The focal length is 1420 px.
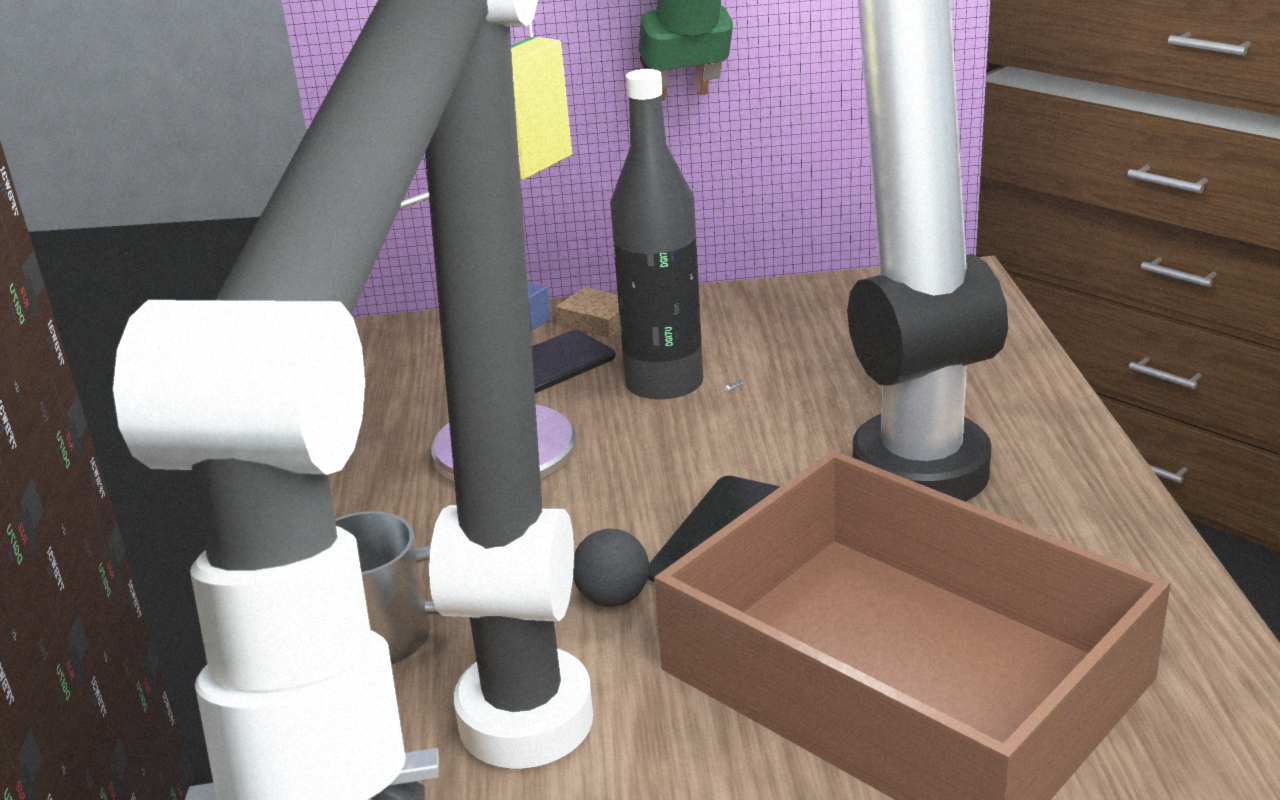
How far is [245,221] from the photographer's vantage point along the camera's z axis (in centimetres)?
353.3

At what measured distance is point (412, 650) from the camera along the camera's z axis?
3.400 feet

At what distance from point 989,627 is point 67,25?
297.9 centimetres

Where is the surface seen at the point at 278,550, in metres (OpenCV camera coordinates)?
(-0.144, 0.060, 0.566)

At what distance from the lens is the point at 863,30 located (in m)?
1.040

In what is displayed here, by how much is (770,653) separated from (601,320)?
0.602 meters

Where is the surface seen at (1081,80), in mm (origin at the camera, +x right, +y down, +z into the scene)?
(661, -479, 2124)

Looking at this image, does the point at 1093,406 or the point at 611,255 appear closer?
the point at 1093,406

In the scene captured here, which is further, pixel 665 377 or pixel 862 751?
pixel 665 377

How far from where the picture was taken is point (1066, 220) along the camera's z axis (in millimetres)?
2128

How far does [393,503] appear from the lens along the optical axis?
1.213 meters

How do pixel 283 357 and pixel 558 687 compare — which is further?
pixel 558 687

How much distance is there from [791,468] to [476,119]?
0.537m

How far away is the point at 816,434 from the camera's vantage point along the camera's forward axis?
1.264 meters

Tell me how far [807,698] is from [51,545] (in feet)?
2.934

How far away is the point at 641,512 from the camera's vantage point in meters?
1.176

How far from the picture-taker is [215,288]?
10.478 ft

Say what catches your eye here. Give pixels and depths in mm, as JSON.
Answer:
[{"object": "ball", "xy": [610, 567], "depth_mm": 1035}, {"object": "box", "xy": [590, 312], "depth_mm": 1457}]
